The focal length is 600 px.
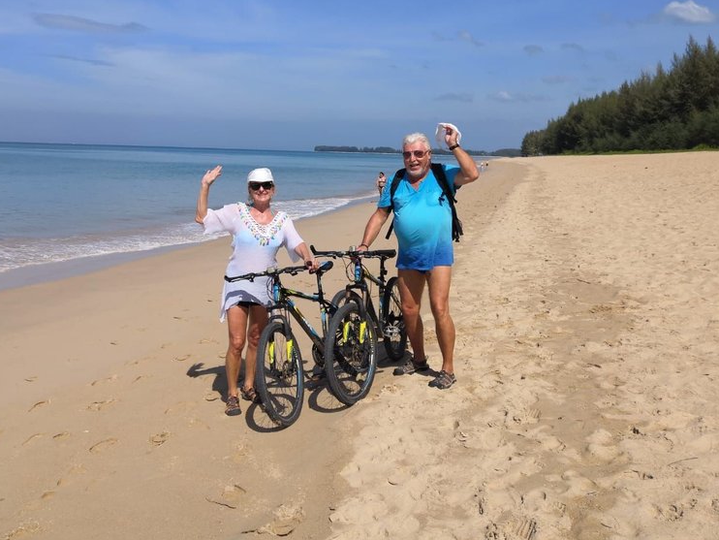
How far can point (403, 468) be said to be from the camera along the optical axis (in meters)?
3.68

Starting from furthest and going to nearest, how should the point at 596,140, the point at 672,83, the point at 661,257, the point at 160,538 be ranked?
1. the point at 596,140
2. the point at 672,83
3. the point at 661,257
4. the point at 160,538

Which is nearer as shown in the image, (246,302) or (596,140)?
(246,302)

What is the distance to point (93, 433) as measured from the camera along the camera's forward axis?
4257 mm

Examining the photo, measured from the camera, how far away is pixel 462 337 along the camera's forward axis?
605 centimetres

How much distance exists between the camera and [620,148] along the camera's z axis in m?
58.7

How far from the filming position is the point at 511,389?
4671 mm

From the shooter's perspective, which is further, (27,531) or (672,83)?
(672,83)

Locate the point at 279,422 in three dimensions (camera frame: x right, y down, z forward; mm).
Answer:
(-573, 1079, 4285)

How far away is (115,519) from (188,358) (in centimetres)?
262

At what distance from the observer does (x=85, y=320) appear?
7.12m

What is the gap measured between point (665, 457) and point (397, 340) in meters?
2.56

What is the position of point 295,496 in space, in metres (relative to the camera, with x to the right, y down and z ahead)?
(-0.38, 1.31, 3.50)

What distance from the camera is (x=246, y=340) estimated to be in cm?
477

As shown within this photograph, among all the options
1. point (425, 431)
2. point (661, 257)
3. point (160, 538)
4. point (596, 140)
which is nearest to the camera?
point (160, 538)

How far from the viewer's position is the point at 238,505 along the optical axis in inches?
135

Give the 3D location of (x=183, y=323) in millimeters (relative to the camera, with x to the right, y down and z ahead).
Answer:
(-2088, 630, 7028)

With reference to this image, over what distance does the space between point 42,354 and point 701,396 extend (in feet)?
18.8

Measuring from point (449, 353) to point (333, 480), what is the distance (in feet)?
5.30

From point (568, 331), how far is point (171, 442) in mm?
3876

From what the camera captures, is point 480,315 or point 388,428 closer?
point 388,428

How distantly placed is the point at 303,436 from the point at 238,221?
1.61m

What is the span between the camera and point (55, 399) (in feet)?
15.8
